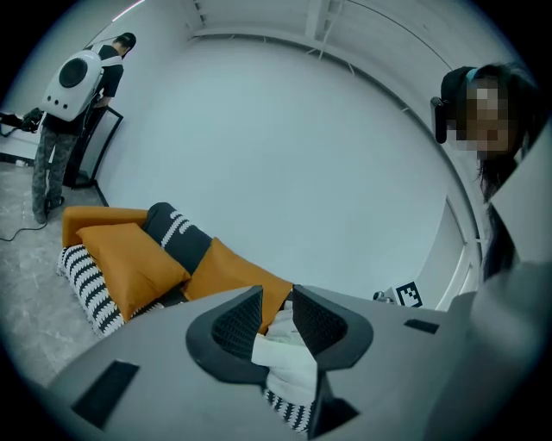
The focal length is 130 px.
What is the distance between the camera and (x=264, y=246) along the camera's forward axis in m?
0.805

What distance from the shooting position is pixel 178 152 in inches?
31.54

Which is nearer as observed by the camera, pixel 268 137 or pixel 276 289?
pixel 276 289

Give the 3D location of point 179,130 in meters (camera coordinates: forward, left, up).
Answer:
(0.797, 0.789, 0.771)

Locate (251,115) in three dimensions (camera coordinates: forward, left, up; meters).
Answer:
(0.792, 0.176, 0.795)

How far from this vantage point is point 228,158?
2.634 feet

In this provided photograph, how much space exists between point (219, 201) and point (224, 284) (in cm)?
51.5

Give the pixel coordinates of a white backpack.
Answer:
(78, 85)

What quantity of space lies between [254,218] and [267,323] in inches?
24.18

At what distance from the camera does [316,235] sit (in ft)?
2.606

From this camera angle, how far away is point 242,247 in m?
0.807

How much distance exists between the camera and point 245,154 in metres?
0.801

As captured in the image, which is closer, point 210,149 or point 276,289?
point 276,289

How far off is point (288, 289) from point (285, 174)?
2.276 ft

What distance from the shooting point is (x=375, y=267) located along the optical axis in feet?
2.603

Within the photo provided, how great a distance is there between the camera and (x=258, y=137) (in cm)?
79.7

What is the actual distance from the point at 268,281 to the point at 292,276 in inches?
7.92
